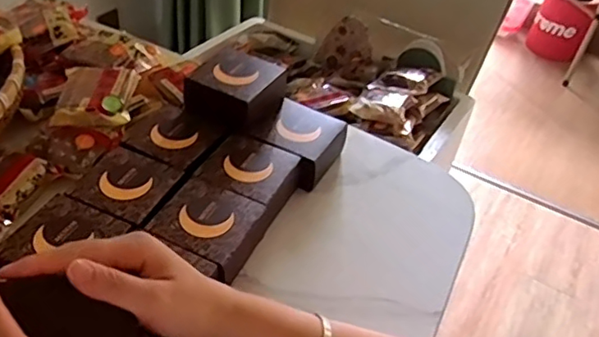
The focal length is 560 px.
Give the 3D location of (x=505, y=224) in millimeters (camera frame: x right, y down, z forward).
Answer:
(569, 156, 1625)

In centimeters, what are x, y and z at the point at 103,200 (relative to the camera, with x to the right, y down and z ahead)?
(-18.5, 3.0, 52.0)

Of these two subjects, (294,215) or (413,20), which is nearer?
(294,215)

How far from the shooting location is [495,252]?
1.543 m

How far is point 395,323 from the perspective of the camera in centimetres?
52.8

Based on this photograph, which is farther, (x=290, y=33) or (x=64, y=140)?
(x=290, y=33)

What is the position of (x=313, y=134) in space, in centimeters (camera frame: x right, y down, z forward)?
(1.5, -3.8, 63.9)

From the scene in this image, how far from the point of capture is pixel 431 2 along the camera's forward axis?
40.16 inches

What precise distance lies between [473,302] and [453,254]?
937 millimetres

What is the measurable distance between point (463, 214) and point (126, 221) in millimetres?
354

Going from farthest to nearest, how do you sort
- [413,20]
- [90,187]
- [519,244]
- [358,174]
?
[519,244]
[413,20]
[358,174]
[90,187]

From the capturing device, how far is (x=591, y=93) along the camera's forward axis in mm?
2121

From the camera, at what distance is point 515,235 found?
1.595 metres

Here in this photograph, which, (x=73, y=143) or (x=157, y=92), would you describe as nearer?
(x=73, y=143)

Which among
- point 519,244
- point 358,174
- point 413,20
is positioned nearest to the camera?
point 358,174

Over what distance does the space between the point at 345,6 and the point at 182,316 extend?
0.866 metres

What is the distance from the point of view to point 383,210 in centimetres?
61.6

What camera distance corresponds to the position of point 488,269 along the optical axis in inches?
59.45

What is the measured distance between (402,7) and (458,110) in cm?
22.4

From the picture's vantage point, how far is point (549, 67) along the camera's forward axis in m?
2.218

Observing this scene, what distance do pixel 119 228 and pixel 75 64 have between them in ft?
0.912

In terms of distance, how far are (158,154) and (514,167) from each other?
1.475m

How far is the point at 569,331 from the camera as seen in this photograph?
142.2 centimetres
